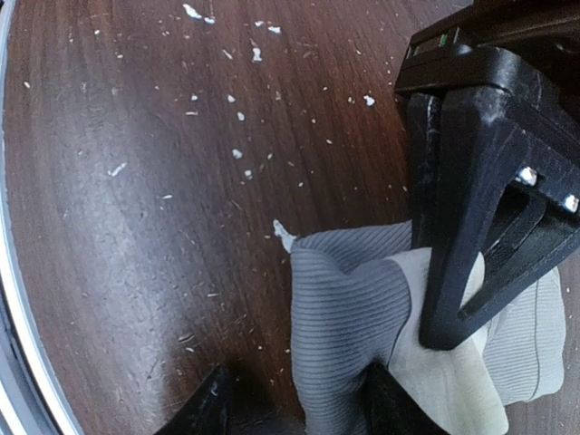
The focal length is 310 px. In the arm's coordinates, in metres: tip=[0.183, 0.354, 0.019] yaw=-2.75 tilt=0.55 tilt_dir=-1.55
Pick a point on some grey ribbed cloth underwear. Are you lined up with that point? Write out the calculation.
Grey ribbed cloth underwear: at (344, 317)
Spot straight below the gripper: (299, 380)
Gap right in the picture ≈ 0.009 m
Gap up in the picture ≈ 0.024 m
Picture right, in the arm's axes = (cos(yaw), sin(yaw)) = (cos(-2.75), sin(-2.75)) = (-0.924, -0.382)
Picture up, in the arm's axes = (-sin(yaw), cos(yaw)) = (0.382, -0.924)
Move = gap right × picture right + gap up × picture up = 0.009 × (-0.924, -0.382) + 0.024 × (0.382, -0.924) = (0.001, -0.026) m
Target = tip + move = (0.183, 0.354) + (0.001, -0.026) = (0.184, 0.328) m
Length of the move = √(0.001² + (-0.026)²) = 0.026 m
Lined up (within 0.02 m)? 0.026 ≥ 0.02, so no
